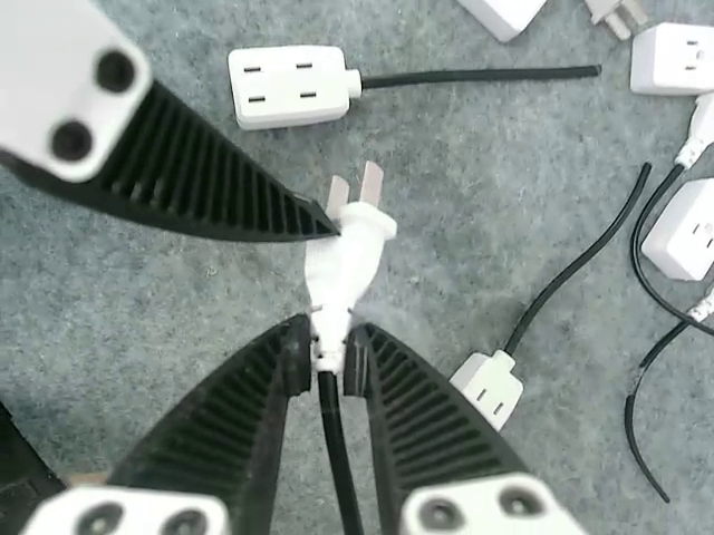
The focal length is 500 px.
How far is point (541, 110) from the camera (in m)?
0.267
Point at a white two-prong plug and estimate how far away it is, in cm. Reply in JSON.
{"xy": [340, 262], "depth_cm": 14.3}
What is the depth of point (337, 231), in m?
0.146
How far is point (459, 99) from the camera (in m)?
0.258
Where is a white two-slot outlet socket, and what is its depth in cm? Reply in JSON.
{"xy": [677, 244], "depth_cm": 27.2}
